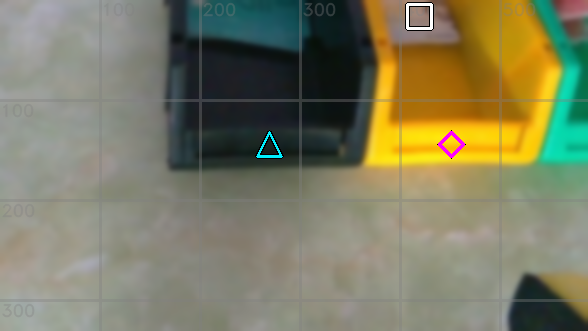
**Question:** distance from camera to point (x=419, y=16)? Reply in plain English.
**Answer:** Maybe 44 centimeters.

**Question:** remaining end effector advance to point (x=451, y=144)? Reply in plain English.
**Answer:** Around 22 centimeters forward.

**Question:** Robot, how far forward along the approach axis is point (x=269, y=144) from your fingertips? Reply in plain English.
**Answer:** Something like 21 centimeters.

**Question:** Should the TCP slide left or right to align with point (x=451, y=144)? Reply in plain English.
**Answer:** Right for point (x=451, y=144).

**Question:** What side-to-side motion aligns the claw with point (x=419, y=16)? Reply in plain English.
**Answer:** For point (x=419, y=16): 13 centimeters right.

